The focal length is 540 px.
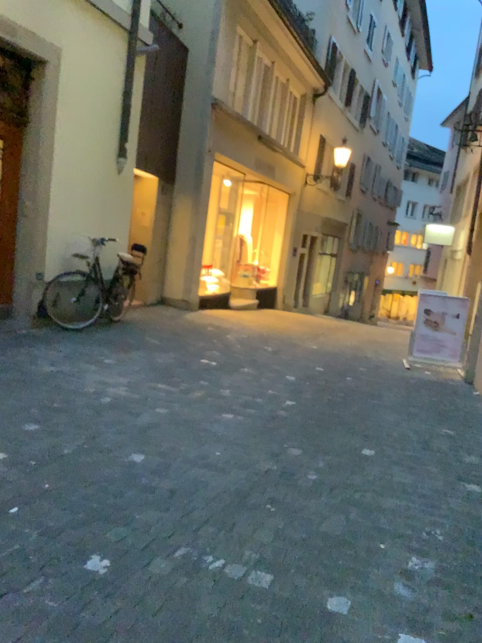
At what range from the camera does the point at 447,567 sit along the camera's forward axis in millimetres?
2334

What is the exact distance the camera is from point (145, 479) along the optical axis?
9.40ft

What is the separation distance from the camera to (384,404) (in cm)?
488

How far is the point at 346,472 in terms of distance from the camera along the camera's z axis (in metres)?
3.25

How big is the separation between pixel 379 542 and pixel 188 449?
1.31 m

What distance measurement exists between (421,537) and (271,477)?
859mm

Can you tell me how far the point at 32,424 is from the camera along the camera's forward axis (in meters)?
3.41

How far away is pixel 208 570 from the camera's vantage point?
84.2 inches

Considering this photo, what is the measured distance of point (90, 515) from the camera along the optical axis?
247 cm

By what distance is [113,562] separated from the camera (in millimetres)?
2131

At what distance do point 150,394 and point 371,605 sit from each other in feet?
8.76

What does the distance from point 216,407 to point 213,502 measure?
61.9 inches

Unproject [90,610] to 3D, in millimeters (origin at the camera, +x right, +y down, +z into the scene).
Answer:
(-515, 1017, 1854)

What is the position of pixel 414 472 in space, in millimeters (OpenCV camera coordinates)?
(1086, 983, 3363)

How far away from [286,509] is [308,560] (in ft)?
1.38

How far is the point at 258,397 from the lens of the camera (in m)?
4.65

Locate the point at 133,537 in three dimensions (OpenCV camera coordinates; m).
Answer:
(-0.46, 0.96, 2.31)
